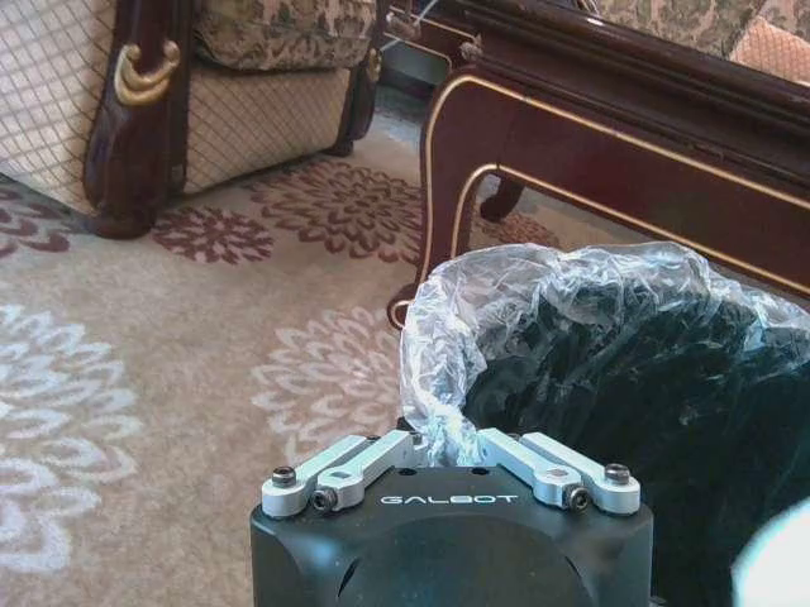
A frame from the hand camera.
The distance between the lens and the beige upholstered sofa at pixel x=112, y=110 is 27.8 inches.
